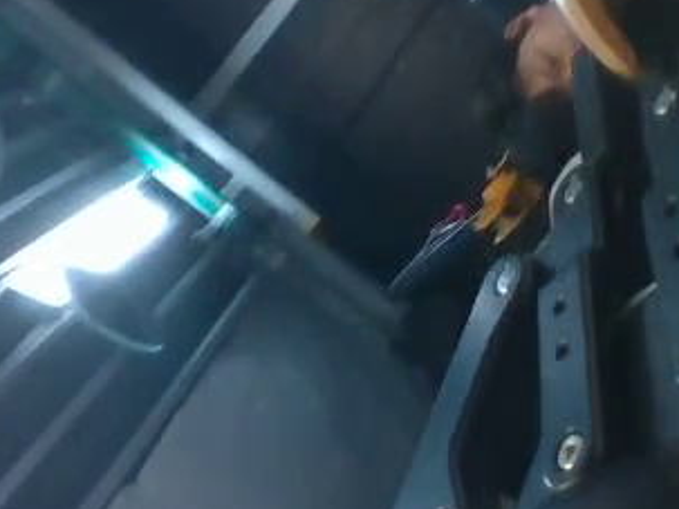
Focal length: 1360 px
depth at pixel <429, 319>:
475 cm
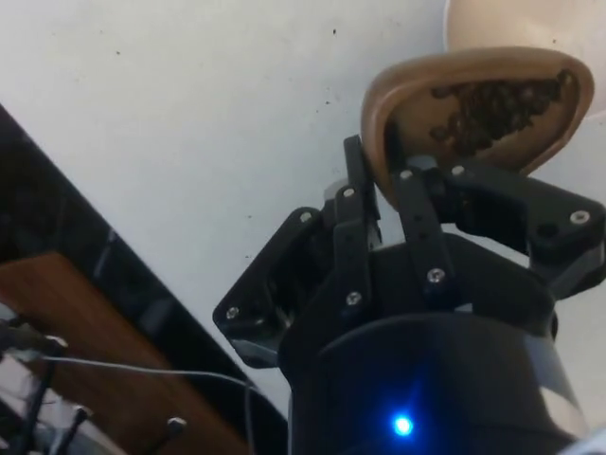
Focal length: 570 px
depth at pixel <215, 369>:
90 cm
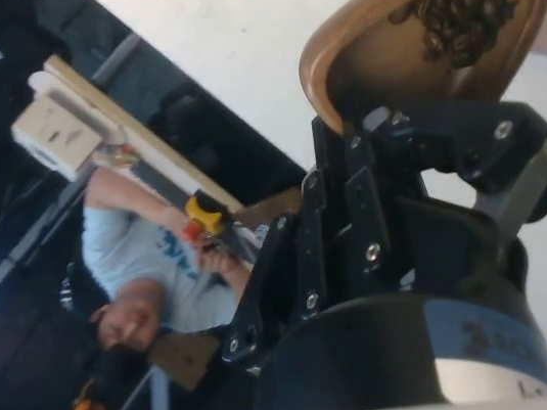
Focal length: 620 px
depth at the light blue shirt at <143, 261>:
188 cm
